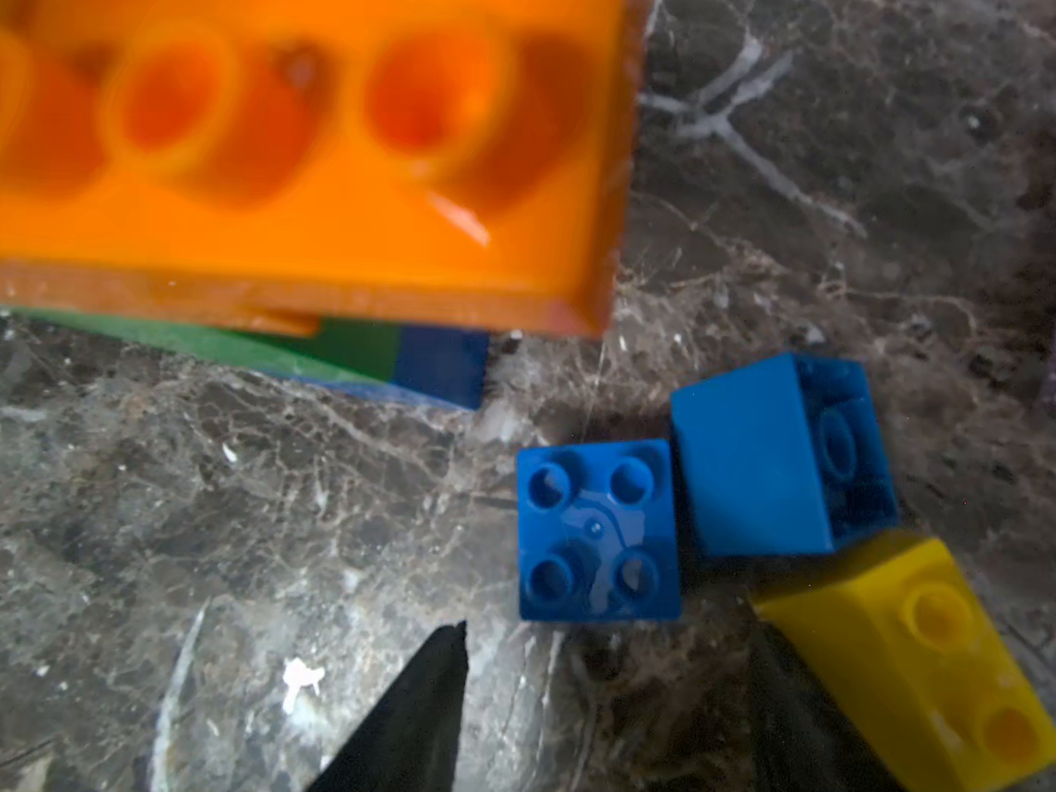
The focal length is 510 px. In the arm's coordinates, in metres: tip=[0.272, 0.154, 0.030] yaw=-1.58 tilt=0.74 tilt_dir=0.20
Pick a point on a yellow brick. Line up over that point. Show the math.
Yellow brick: at (918, 656)
Going straight down, the gripper lands at: (618, 625)
Offset right in the picture ≈ 0.052 m
Offset up in the picture ≈ 0.003 m
Picture right, in the arm's axes = (cos(yaw), sin(yaw)) = (cos(-1.58), sin(-1.58)) = (-0.009, -1.000)
Picture up, in the arm's axes = (-sin(yaw), cos(yaw)) = (1.000, -0.009)
Move = offset right * picture right + offset up * picture up = 0.052 * (-0.009, -1.000) + 0.003 * (1.000, -0.009) = (0.003, -0.052) m
New position = tip + move = (0.272, 0.154) + (0.003, -0.052) = (0.275, 0.102) m
Length of the move = sqrt(0.003^2 + (-0.052)^2) = 0.052 m
Lined up before moving (within 0.02 m)? 0.052 >= 0.02, so no
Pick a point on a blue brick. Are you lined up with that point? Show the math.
Blue brick: at (595, 529)
Going straight down, the gripper lands at: (618, 625)
Offset right in the picture ≈ -0.001 m
Offset up in the picture ≈ 0.020 m
Picture right, in the arm's axes = (cos(yaw), sin(yaw)) = (cos(-1.58), sin(-1.58)) = (-0.009, -1.000)
Picture up, in the arm's axes = (-sin(yaw), cos(yaw)) = (1.000, -0.009)
Move = offset right * picture right + offset up * picture up = -0.001 * (-0.009, -1.000) + 0.020 * (1.000, -0.009) = (0.020, 0.001) m
New position = tip + move = (0.272, 0.154) + (0.020, 0.001) = (0.292, 0.155) m
Length of the move = sqrt(0.020^2 + 0.001^2) = 0.02002 m
Lined up (within 0.02 m)? 0.02002 >= 0.02, so no
